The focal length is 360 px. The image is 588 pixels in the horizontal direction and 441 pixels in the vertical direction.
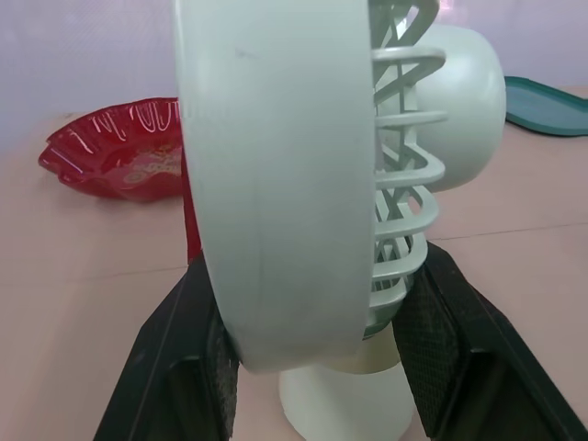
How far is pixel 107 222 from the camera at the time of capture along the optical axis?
0.339 m

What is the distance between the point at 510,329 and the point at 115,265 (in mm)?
297

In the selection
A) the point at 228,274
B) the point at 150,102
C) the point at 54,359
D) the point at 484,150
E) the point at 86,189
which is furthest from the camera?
the point at 150,102

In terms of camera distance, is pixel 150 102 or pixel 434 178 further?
pixel 150 102

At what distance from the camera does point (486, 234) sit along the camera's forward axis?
0.328 m

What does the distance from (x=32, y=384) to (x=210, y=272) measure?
0.744ft

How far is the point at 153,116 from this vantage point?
488 mm

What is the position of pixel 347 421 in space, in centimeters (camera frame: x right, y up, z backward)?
(2.7, -10.0, -17.8)

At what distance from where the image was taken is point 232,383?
0.069 m

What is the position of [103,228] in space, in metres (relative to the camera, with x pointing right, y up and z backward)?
(-0.177, -0.008, -0.333)

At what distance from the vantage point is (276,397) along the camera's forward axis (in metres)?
0.202

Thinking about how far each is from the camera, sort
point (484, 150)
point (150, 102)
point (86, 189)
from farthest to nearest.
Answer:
point (150, 102)
point (86, 189)
point (484, 150)

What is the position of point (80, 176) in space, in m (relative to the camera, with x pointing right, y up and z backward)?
(-0.222, 0.044, -0.371)

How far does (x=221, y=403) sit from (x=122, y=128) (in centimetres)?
48.1

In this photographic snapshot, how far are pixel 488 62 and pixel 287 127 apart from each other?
0.066 meters

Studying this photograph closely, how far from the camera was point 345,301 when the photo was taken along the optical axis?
0.061m

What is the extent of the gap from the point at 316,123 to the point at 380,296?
0.037 m

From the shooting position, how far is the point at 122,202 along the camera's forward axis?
1.204 feet

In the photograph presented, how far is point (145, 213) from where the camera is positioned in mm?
353

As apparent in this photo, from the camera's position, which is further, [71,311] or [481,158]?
[71,311]

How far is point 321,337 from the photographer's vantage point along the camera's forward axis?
0.065 meters

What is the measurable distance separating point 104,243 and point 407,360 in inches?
12.07
